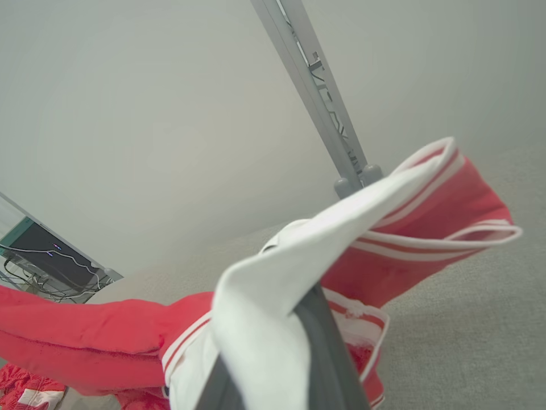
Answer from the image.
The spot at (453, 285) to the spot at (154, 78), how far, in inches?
23.6 in

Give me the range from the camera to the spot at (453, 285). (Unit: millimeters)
226 mm

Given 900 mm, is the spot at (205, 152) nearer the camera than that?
yep

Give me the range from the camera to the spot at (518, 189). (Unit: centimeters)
26.9 cm

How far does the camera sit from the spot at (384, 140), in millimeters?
571 mm

